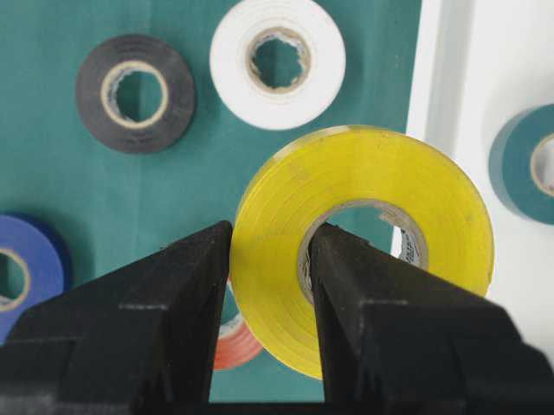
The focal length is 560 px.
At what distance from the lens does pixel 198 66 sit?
0.316 m

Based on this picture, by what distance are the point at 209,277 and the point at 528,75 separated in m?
0.274

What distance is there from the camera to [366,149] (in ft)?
0.460

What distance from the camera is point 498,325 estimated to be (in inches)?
3.19

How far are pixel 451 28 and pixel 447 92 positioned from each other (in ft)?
0.116

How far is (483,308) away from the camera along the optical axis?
88 millimetres

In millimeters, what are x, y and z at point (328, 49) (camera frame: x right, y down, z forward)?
(30, -89, 301)

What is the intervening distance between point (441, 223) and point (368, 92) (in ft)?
0.631

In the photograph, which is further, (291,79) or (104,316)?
(291,79)

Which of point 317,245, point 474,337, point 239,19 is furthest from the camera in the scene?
point 239,19

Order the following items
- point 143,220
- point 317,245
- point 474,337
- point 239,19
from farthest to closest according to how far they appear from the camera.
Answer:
point 143,220 → point 239,19 → point 317,245 → point 474,337

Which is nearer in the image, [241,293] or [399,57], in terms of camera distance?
[241,293]

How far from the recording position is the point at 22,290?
32.7 centimetres

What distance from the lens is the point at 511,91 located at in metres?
0.326

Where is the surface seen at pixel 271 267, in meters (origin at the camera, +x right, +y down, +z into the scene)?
(0.000, 0.013, 0.144)

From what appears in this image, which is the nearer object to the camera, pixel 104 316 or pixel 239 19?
pixel 104 316

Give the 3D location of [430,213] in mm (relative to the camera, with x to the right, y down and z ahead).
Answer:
(40, -1, 145)

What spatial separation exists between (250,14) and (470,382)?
10.18 inches

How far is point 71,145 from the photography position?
31.9cm

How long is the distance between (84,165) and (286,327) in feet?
0.701

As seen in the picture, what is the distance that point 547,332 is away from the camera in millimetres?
346

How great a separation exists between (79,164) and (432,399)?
28.7 centimetres

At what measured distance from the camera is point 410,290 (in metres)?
0.095
